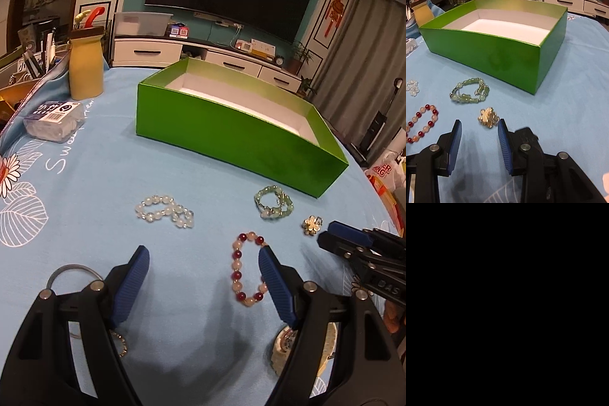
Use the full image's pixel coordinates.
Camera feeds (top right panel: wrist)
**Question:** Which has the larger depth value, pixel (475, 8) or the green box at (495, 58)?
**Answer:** pixel (475, 8)

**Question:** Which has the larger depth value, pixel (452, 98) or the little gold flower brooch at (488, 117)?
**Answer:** pixel (452, 98)

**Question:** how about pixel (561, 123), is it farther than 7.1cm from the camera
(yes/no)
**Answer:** yes

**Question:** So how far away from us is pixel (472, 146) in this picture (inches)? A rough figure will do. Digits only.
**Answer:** 5

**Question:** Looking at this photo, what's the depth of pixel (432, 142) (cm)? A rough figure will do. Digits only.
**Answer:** 14

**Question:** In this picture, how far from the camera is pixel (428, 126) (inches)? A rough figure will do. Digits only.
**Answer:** 6

